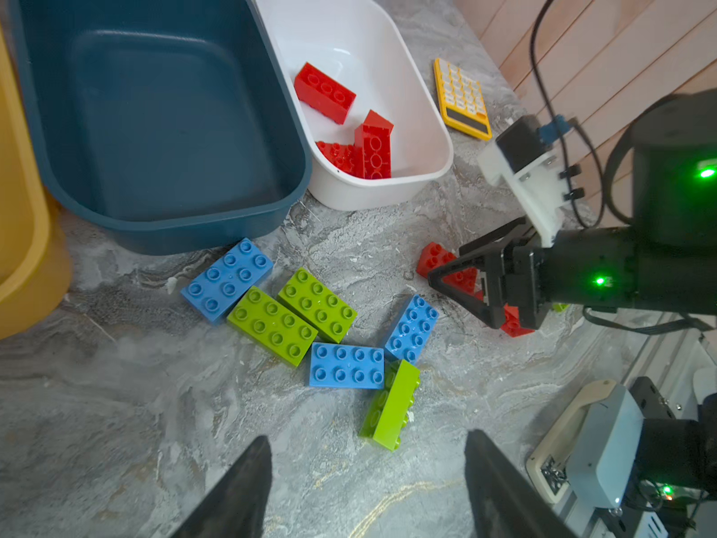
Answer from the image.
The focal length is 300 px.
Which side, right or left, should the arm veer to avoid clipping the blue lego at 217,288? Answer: right
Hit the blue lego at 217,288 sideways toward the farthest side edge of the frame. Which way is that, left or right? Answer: right
